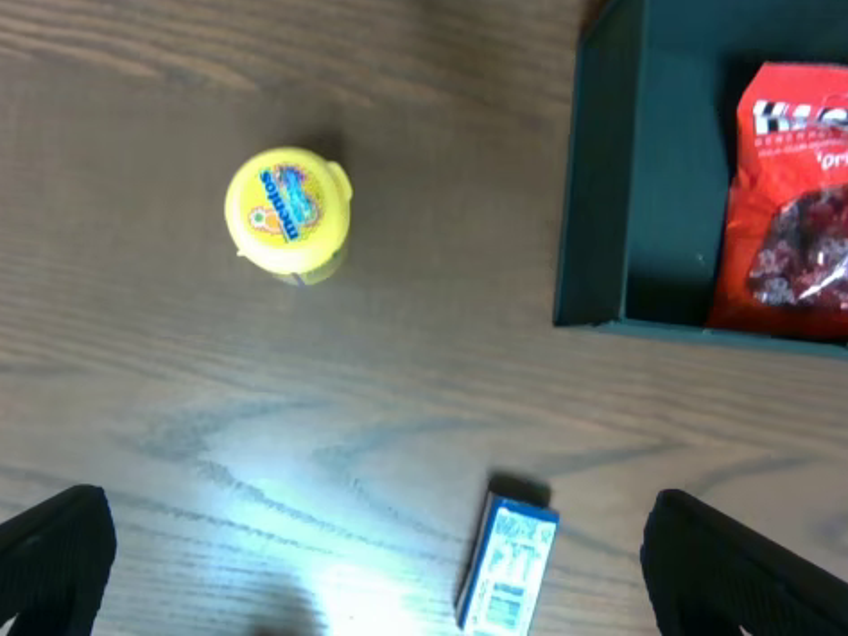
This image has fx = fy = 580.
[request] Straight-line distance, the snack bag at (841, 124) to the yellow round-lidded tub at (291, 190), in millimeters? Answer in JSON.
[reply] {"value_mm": 301}
